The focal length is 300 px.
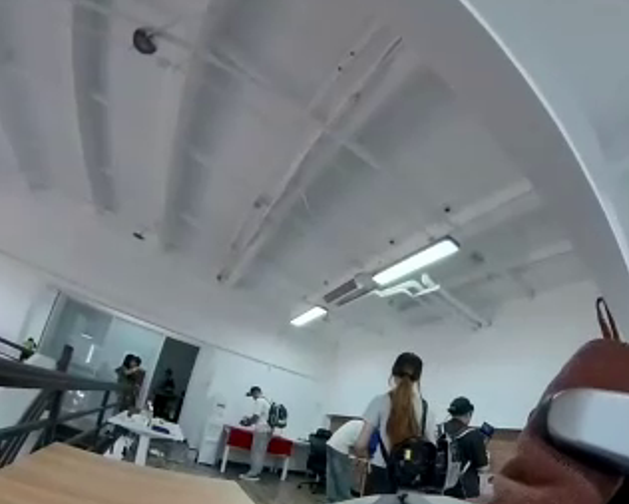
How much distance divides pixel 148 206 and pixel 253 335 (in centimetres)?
329.9

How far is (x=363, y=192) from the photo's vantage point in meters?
3.52

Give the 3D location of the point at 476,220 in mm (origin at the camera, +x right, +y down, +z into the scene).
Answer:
(1716, -429, 3054)

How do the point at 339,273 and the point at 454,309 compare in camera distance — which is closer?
the point at 454,309

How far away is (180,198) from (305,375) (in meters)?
4.36

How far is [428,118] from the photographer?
2521 millimetres

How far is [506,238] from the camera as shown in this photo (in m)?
3.02

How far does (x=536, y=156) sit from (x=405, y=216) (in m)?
2.52

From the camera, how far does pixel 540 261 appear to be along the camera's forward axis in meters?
2.91

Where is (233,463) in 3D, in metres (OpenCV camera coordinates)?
(-1.808, 3.914, 5.015)

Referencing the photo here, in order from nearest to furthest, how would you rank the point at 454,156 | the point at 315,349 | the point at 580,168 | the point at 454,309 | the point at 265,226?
1. the point at 580,168
2. the point at 454,156
3. the point at 454,309
4. the point at 265,226
5. the point at 315,349

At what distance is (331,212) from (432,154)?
1534 mm

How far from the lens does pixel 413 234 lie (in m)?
3.76

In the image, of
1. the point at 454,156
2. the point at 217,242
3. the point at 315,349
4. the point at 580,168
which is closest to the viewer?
the point at 580,168

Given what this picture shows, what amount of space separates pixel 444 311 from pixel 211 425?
4.66m

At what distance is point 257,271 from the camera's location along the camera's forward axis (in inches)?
238.43

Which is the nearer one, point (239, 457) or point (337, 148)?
point (337, 148)

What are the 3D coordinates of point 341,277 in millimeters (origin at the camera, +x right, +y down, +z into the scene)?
(450, 433, 5246)

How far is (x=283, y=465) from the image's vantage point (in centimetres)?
495.2

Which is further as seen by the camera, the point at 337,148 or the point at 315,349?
the point at 315,349

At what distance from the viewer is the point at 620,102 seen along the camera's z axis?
5.157 feet

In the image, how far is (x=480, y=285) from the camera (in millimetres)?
3661

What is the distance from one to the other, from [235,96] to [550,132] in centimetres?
286.0
